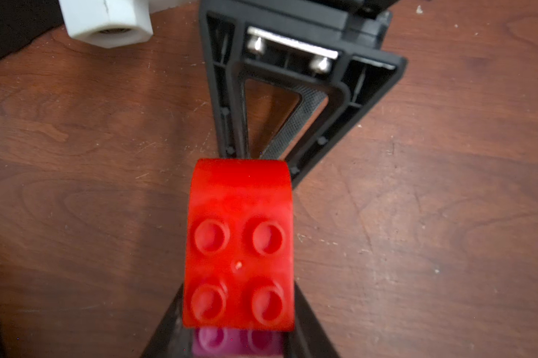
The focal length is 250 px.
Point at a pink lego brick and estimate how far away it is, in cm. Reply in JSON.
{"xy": [217, 341], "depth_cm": 7.0}
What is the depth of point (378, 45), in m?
0.09
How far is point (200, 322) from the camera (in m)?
0.07
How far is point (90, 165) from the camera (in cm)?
19.2
